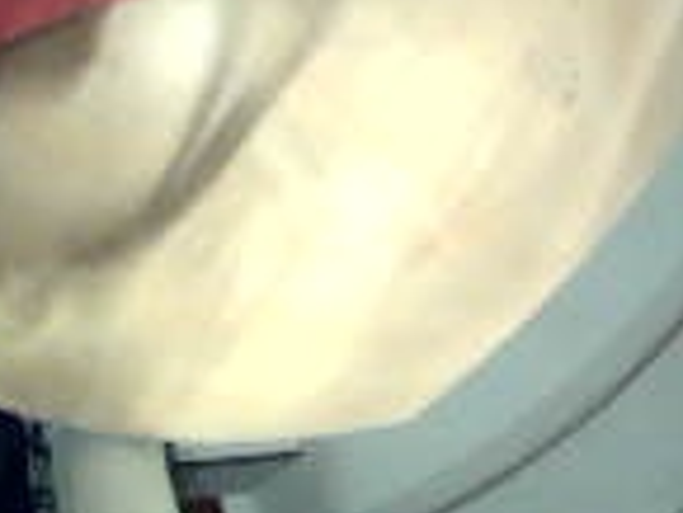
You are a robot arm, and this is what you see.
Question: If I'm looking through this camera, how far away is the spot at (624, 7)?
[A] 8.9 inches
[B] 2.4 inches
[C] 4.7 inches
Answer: C

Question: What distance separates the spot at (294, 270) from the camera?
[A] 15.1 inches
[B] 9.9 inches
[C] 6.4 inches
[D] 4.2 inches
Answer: C

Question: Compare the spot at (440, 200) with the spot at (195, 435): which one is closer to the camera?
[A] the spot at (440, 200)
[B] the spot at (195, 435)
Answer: A

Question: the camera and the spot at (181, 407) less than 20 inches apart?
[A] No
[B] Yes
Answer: B

